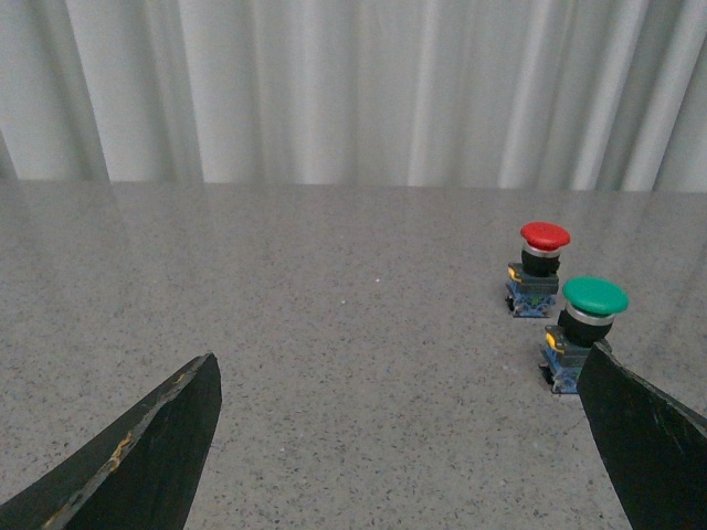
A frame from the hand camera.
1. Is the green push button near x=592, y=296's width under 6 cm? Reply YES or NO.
YES
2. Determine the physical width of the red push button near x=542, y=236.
3.6 cm
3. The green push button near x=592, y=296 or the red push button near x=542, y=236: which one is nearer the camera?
The green push button
